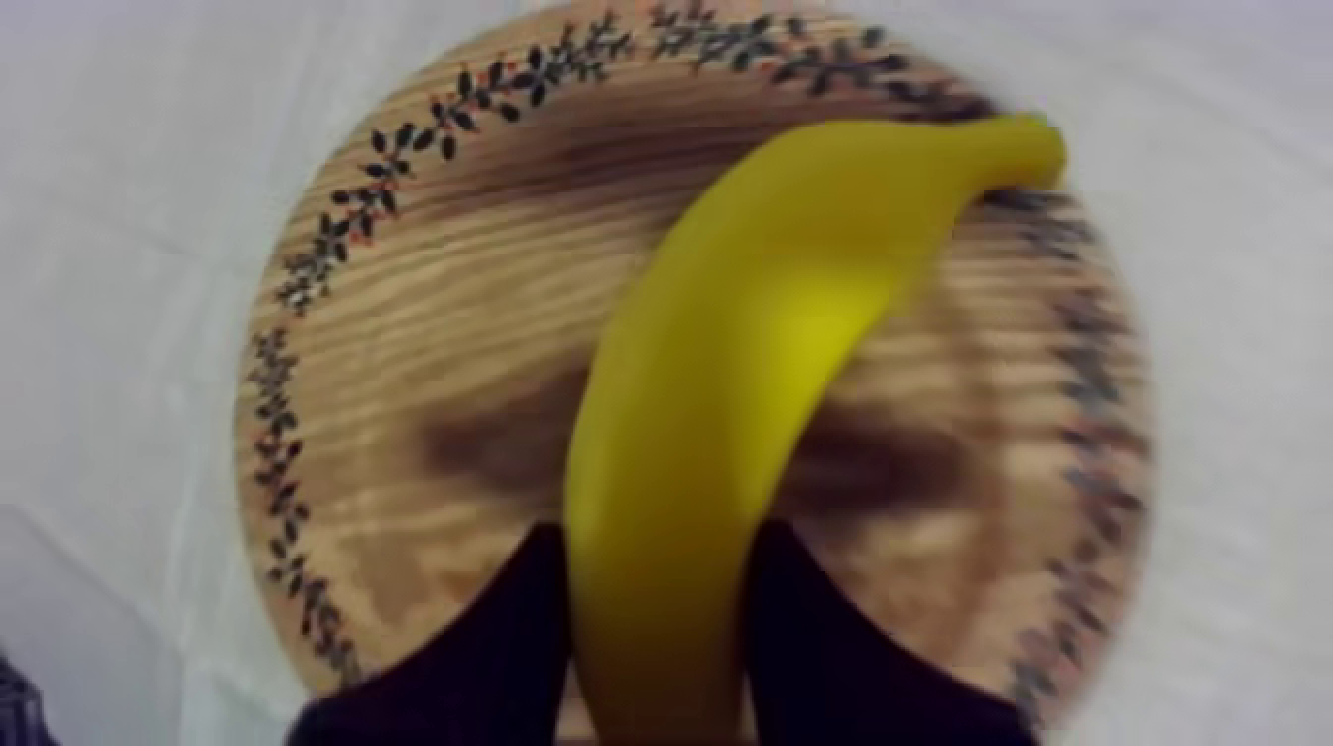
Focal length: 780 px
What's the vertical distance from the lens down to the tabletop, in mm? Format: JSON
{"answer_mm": 225}
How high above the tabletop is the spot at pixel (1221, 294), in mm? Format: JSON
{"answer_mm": 0}
